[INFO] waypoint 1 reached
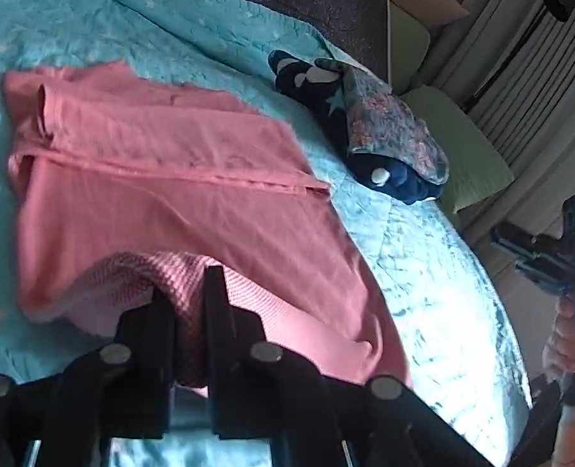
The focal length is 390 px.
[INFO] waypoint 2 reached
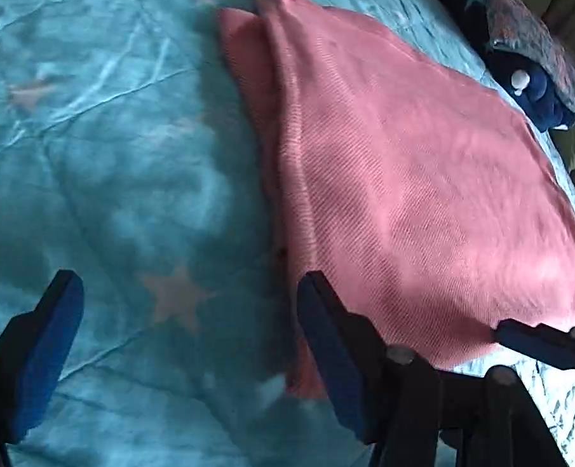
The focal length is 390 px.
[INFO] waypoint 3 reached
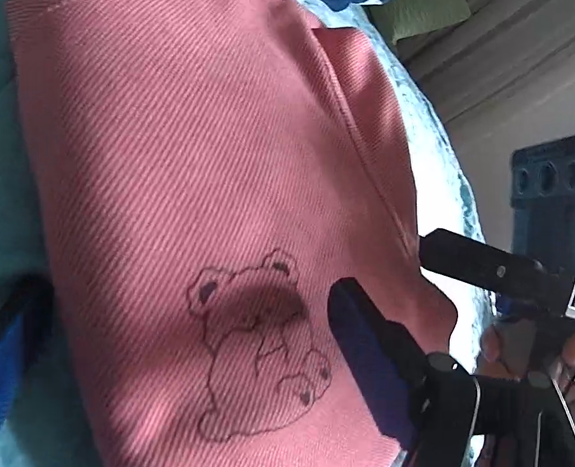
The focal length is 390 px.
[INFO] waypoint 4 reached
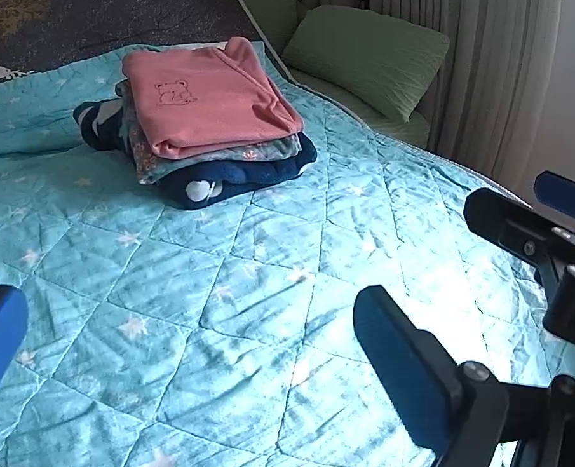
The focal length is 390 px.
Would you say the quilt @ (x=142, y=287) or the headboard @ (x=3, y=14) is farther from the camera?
In this photo, of the quilt @ (x=142, y=287) and the headboard @ (x=3, y=14), the more distant one is the headboard.

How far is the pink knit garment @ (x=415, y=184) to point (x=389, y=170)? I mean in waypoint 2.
The 3D distance between the pink knit garment @ (x=415, y=184) and point (x=389, y=170) comes to 0.8 in.

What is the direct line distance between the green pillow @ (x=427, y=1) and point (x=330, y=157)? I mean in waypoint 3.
The straight-line distance between the green pillow @ (x=427, y=1) and point (x=330, y=157) is 37.6 in.

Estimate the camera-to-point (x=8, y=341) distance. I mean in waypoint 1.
Point (x=8, y=341) has a depth from the camera of 7.9 in.

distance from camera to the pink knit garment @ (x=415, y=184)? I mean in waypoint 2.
The pink knit garment @ (x=415, y=184) has a depth from the camera of 8.6 in.

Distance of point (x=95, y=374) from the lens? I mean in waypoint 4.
The camera is separated from point (x=95, y=374) by 10.5 in.

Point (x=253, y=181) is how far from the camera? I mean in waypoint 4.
Point (x=253, y=181) sits 18.8 in from the camera.

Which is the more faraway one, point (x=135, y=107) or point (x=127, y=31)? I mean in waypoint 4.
For point (x=135, y=107) versus point (x=127, y=31), the deeper object is point (x=127, y=31).

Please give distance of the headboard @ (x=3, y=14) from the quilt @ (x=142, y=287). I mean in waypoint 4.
Measured point to point, the headboard @ (x=3, y=14) and the quilt @ (x=142, y=287) are 38.5 in apart.

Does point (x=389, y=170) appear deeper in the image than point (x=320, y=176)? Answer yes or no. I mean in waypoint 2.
Yes

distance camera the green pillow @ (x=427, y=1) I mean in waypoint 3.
In camera coordinates, the green pillow @ (x=427, y=1) has a depth of 33.2 in.

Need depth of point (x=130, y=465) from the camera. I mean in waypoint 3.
The estimated depth of point (x=130, y=465) from the camera is 3.1 in.

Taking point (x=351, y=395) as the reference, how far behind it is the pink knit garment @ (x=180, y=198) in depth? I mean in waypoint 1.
Seen from the camera, the pink knit garment @ (x=180, y=198) lies further off than point (x=351, y=395) by about 11.1 in.

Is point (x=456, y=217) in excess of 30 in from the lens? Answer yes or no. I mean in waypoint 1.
Yes

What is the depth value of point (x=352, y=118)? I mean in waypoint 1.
Point (x=352, y=118) has a depth from the camera of 24.0 in.

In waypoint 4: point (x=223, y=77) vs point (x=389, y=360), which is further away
Of point (x=223, y=77) and point (x=389, y=360), the more distant from the viewpoint is point (x=223, y=77).

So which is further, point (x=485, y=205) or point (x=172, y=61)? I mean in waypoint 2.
Between point (x=485, y=205) and point (x=172, y=61), the one lying at greater depth is point (x=485, y=205).

